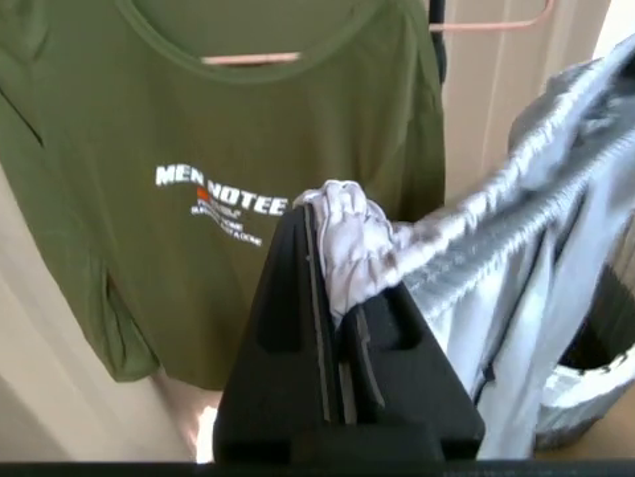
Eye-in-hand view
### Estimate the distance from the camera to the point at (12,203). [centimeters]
It's roughly 47.5 cm from the lens.

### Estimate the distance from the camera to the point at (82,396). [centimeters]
It's roughly 73.0 cm from the lens.

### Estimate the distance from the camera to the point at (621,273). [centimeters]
It's roughly 87.8 cm from the lens.

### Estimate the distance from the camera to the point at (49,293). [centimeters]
It's roughly 56.6 cm from the lens.

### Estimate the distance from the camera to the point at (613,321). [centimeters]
It's roughly 90.5 cm from the lens.

